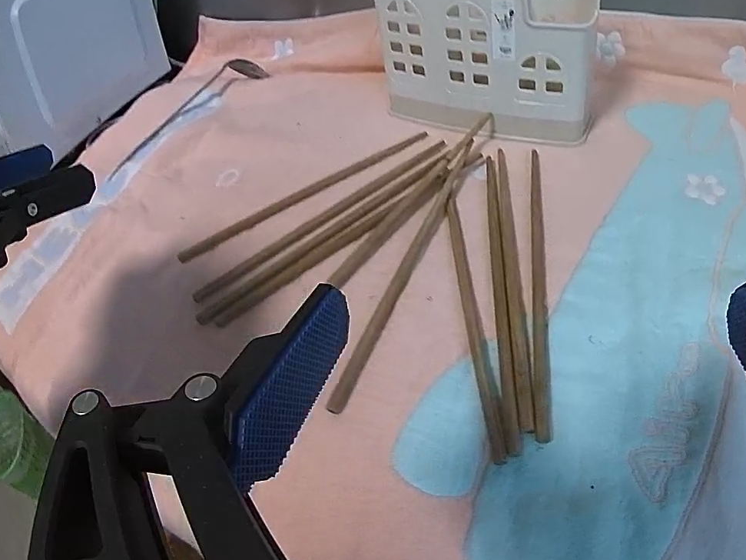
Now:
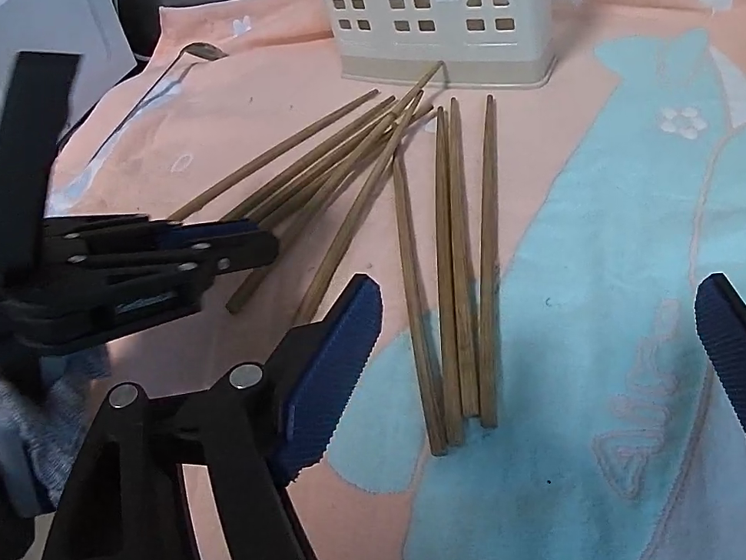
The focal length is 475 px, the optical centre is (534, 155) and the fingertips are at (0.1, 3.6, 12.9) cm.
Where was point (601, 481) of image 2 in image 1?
[635, 487]
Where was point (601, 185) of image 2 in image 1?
[635, 239]
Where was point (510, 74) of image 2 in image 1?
[553, 131]
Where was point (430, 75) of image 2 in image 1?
[480, 125]
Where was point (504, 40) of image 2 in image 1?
[551, 101]
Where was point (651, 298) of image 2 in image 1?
[677, 339]
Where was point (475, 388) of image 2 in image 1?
[531, 408]
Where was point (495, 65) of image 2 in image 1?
[539, 122]
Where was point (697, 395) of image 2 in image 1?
[714, 420]
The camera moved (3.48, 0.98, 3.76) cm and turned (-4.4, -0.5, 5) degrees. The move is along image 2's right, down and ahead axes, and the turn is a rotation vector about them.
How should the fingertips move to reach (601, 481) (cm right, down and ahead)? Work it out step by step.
Match in image 1: (635, 487)
Lens distortion: too large to triangulate
Depth ≈ 14.6 cm
Right of the camera ≈ 2.5 cm
Down from the camera ≈ 12.2 cm
From the fingertips = (right, down, depth) - fingertips = (2.5, 12.2, 14.6) - (0.1, 3.6, 12.9) = (2.4, 8.6, 1.7) cm
Would closing now pinch that exact spot? no
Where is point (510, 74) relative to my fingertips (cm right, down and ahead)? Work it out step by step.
Match in image 1: (553, 131)
Lens distortion: small
Corrected for the turn = (553, 131) rotated by (4.4, 0.5, -5) degrees = (554, 92)
Parallax in x = 554 - 510 = 44 px
Pixels from centre = 554 - 534 = 20 px
Depth = (focal length · move right - pixels from centre · move ahead) / parallax = (475 · 3.48 - 20 · 3.76) / 44 = (1653 - 75.2) / 44 = 1577.8 / 44 = 35.9 cm
Right of the camera = (x - centre x) · depth / focal length = (510 - 534) · 35.9 / 475 = -1.8 cm
Down from the camera = (y - centre y) · depth / focal length = (74 - 155) · 35.9 / 475 = -6.1 cm
From the fingertips = (right, down, depth) - fingertips = (-1.8, -6.1, 35.9) - (0.1, 3.6, 12.9) = (-1.9, -9.7, 23.0) cm
Would closing now pinch that exact spot? no
